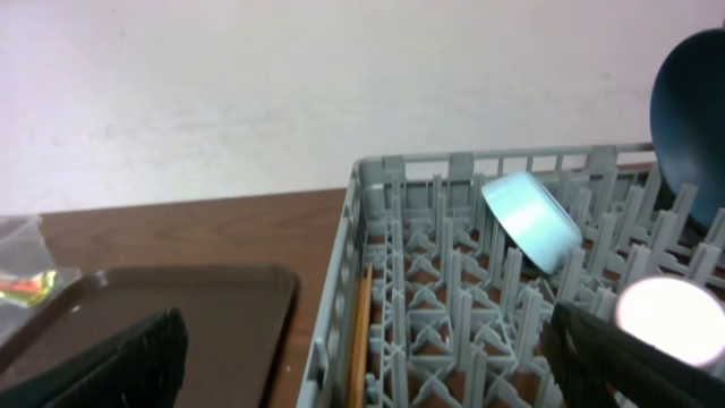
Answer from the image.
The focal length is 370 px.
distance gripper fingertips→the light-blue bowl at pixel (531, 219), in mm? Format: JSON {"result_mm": 311}
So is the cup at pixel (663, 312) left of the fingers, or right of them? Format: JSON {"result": "right"}
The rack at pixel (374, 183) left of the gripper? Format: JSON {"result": false}
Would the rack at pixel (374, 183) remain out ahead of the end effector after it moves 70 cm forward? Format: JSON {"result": false}
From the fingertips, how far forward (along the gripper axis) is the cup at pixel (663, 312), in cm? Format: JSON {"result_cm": 12.7}
